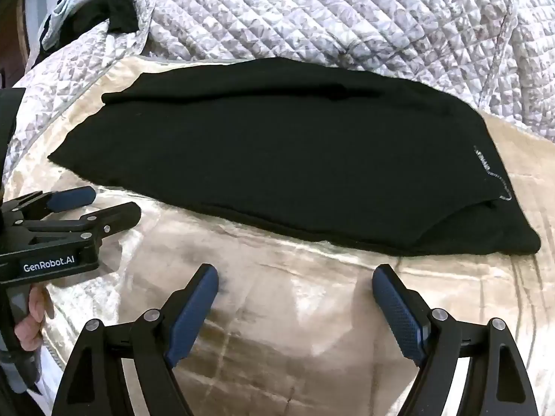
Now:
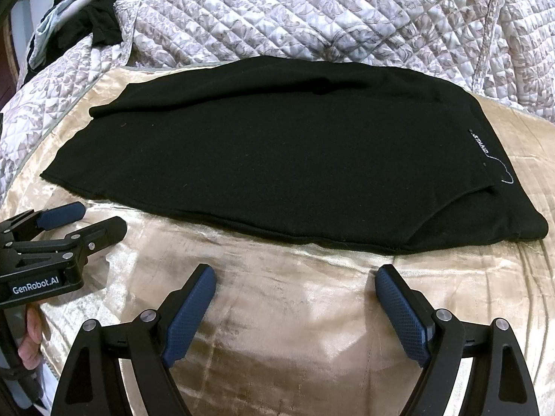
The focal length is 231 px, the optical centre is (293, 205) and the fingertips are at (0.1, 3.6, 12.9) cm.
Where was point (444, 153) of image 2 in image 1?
[449, 167]
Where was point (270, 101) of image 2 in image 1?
[286, 103]
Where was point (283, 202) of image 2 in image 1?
[300, 201]
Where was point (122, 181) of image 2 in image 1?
[137, 169]
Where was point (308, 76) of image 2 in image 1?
[323, 81]
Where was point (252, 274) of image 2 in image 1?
[268, 266]
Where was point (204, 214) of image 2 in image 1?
[224, 207]
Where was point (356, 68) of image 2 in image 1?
[369, 77]
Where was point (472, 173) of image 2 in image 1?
[475, 187]
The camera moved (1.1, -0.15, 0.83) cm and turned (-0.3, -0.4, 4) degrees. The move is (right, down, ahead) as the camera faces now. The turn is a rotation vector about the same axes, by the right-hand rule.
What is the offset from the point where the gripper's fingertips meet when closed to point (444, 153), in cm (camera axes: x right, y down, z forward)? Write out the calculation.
In image 1: (449, 167)
Lens distortion: too large to triangulate
Depth ≈ 15.8 cm
Right of the camera ≈ 12.5 cm
Down from the camera ≈ -4.3 cm
Offset = (right, down, depth) − fingertips = (12.5, -4.3, 15.8) − (0.1, 3.6, 12.9) = (12.4, -7.9, 2.9) cm
Would the fingertips close on that exact spot? no
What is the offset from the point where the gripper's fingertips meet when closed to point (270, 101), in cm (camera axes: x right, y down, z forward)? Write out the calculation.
In image 1: (286, 103)
Lens distortion: too large to triangulate
Depth ≈ 22.9 cm
Right of the camera ≈ -2.6 cm
Down from the camera ≈ -11.3 cm
Offset = (right, down, depth) − fingertips = (-2.6, -11.3, 22.9) − (0.1, 3.6, 12.9) = (-2.7, -14.9, 10.0) cm
Would the fingertips close on that exact spot? no
